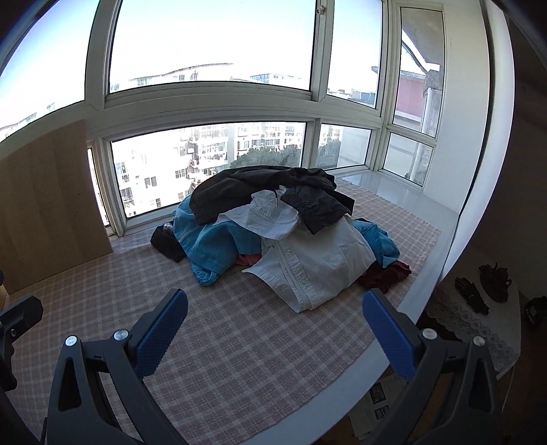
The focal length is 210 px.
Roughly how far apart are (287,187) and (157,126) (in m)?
0.417

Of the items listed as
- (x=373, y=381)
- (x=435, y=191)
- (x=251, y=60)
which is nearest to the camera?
(x=373, y=381)

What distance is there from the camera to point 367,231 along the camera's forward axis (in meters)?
0.495

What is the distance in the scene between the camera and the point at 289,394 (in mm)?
265

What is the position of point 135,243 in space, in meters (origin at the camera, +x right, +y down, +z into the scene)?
(-0.415, 0.045, 0.531)

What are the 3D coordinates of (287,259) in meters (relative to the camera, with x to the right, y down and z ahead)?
(0.027, 0.064, 0.443)

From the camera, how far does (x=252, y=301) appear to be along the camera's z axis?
1.399ft

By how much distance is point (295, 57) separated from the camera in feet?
2.170

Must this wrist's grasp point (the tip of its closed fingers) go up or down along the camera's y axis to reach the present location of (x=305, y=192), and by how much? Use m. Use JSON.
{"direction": "up", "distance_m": 0.118}

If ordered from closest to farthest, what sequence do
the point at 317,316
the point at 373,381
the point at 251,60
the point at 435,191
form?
the point at 373,381 → the point at 317,316 → the point at 251,60 → the point at 435,191

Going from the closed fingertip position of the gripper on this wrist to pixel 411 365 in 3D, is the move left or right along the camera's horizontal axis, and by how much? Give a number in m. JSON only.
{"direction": "right", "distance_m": 0.050}

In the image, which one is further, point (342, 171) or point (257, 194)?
point (342, 171)

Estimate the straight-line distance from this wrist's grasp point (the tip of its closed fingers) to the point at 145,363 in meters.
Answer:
0.089

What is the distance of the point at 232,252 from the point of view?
1.590ft

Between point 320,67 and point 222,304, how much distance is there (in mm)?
947

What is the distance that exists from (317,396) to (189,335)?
25.5 centimetres

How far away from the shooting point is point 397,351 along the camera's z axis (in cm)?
6.5

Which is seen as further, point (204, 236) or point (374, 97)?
point (374, 97)

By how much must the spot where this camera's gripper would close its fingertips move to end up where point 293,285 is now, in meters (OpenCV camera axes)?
(0.037, 0.079, 0.285)

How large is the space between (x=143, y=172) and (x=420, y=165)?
4.924 feet

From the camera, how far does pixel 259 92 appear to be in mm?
648

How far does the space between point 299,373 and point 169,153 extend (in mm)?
692

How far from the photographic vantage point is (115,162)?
0.484m

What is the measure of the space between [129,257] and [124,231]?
144 millimetres

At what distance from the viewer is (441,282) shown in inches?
19.45

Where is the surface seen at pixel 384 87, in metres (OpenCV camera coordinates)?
(0.708, -0.907, 0.994)

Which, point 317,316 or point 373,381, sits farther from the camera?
point 317,316
